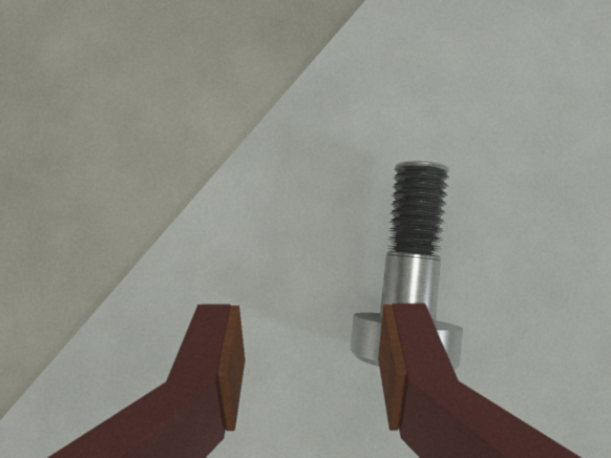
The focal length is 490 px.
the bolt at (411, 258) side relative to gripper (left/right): right
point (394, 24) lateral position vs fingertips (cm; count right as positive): +3.4
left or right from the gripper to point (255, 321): left
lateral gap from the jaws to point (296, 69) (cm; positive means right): -0.6
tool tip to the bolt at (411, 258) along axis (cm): 4.2
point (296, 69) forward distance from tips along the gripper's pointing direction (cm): 11.0
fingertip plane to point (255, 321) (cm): 5.0
